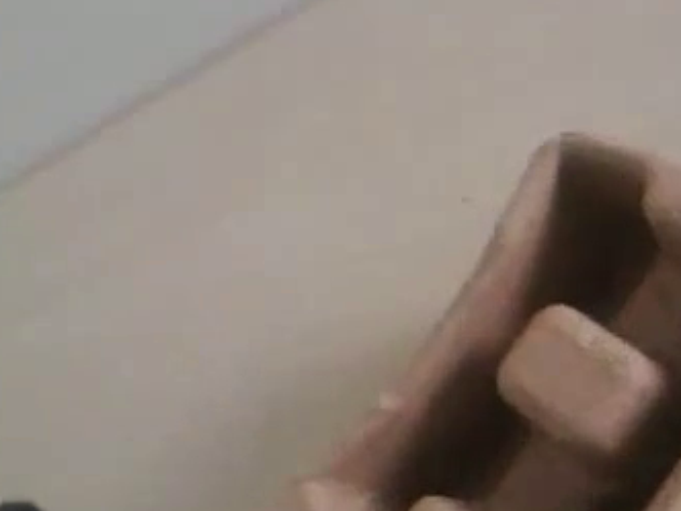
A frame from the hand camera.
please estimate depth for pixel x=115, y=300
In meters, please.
0.330
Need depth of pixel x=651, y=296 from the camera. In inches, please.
7.6
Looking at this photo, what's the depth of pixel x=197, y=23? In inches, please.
13.2
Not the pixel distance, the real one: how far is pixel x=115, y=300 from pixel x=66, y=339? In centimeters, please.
2.2
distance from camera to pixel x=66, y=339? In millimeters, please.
336
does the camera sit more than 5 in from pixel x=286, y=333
yes
